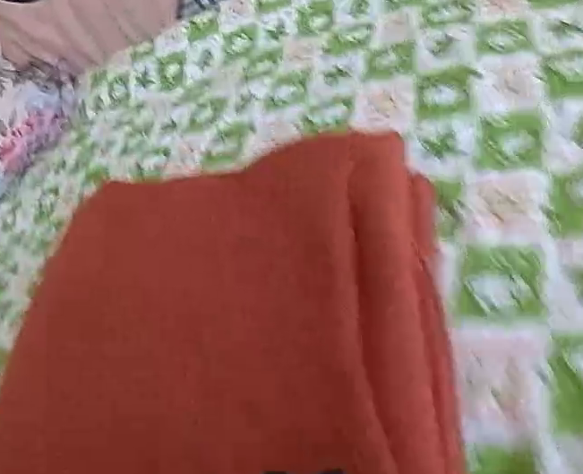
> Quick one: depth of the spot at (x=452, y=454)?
approx. 147 millimeters
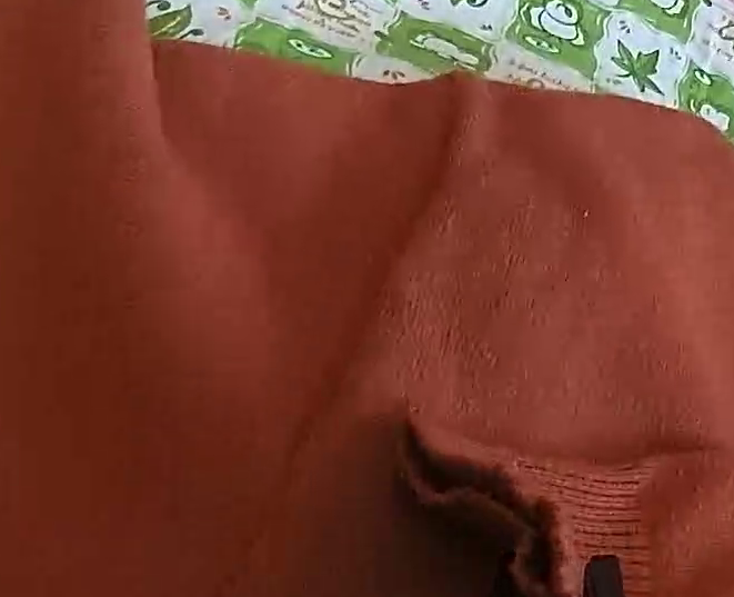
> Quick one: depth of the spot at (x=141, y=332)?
approx. 123 millimeters
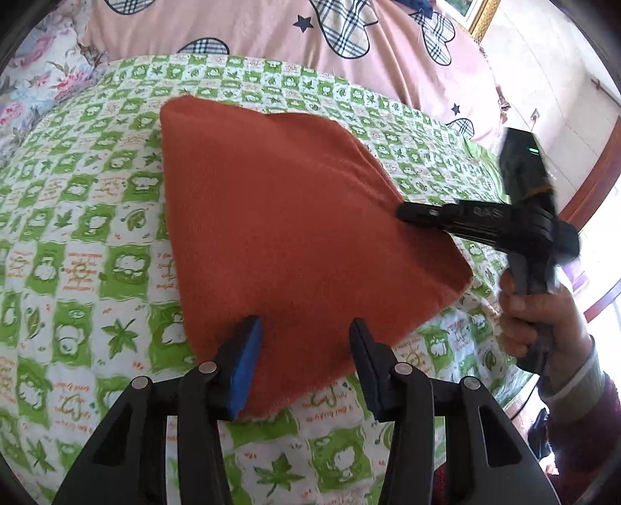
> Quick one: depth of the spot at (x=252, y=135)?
approx. 207 millimeters
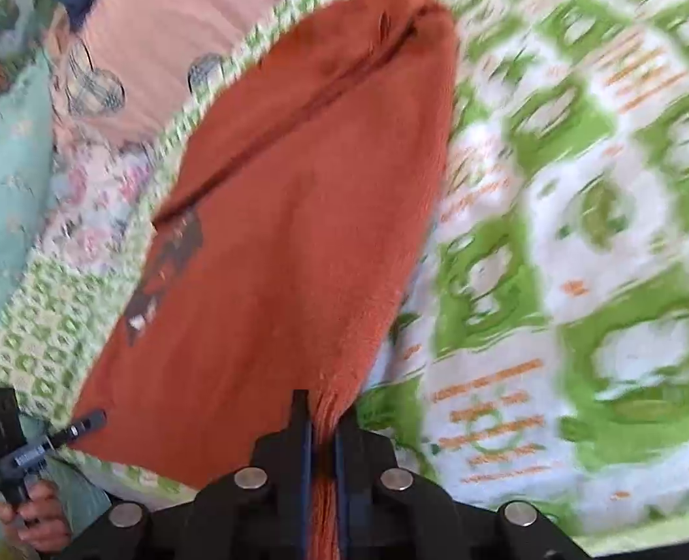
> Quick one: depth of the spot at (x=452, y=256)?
approx. 133 millimeters
